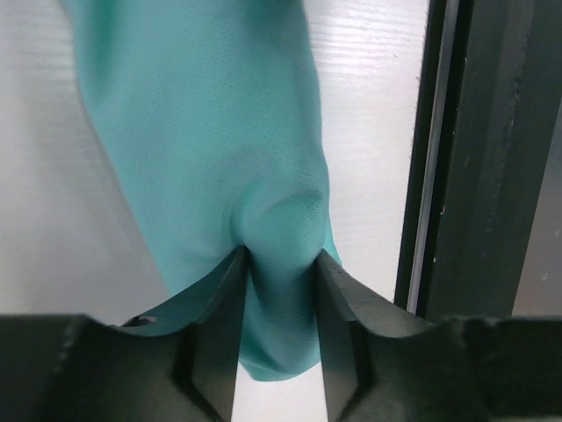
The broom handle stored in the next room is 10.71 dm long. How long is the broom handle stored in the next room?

10.71 dm

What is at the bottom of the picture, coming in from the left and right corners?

black gripper fingers

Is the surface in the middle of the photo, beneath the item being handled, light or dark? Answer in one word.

light

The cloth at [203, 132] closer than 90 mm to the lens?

nope

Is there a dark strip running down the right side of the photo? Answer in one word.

yes

